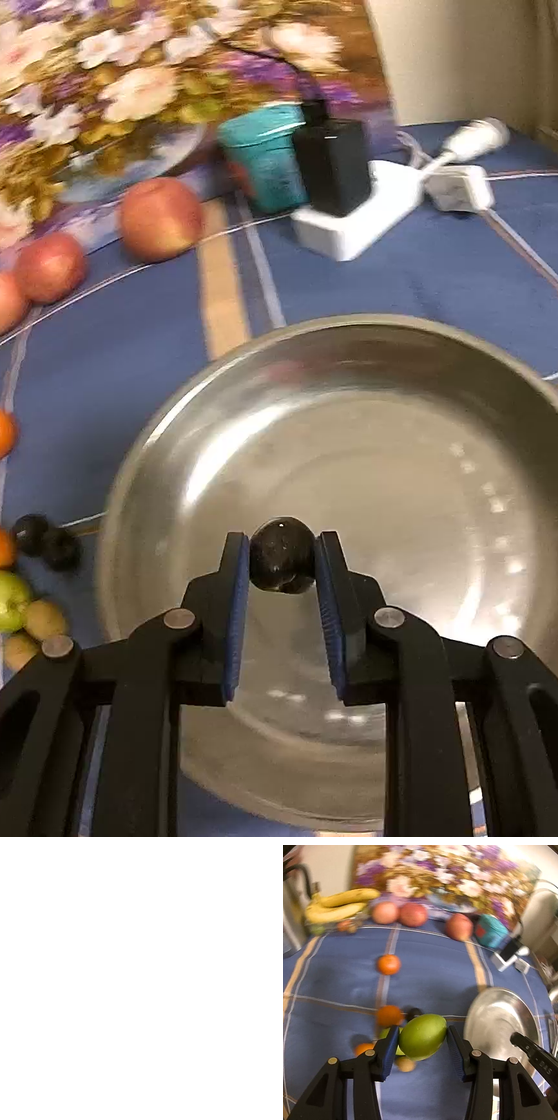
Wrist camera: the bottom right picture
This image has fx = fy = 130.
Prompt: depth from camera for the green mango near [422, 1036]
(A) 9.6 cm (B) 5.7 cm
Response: (A)

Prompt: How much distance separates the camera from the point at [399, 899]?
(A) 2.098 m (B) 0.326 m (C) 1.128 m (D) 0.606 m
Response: (B)

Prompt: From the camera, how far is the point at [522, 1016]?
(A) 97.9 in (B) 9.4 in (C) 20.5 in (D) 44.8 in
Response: (B)

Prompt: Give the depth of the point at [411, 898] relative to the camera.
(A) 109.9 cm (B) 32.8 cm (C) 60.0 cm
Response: (B)

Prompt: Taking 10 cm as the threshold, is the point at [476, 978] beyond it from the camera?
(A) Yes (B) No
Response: (A)

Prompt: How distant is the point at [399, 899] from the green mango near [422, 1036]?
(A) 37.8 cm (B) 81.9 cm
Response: (A)

